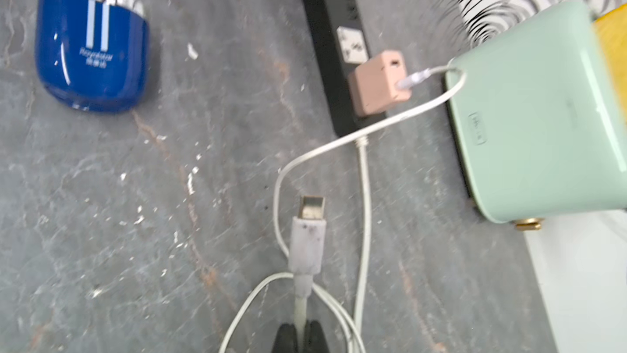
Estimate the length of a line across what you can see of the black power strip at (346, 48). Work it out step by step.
Physical size ≈ 5.5 cm
Endpoints: (316, 56), (366, 43)
Size in pixels = √((366 - 316)² + (56 - 43)²) = 52 px
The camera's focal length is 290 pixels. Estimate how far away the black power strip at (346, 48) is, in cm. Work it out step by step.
Distance from the camera = focal length × physical size / size in pixels = 290 × 5.5 / 52 = 30.7 cm
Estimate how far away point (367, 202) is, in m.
0.294
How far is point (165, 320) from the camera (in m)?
0.182
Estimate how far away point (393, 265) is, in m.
0.303
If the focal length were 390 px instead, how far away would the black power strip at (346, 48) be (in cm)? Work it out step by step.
Distance from the camera = focal length × physical size / size in pixels = 390 × 5.5 / 52 = 41.2 cm
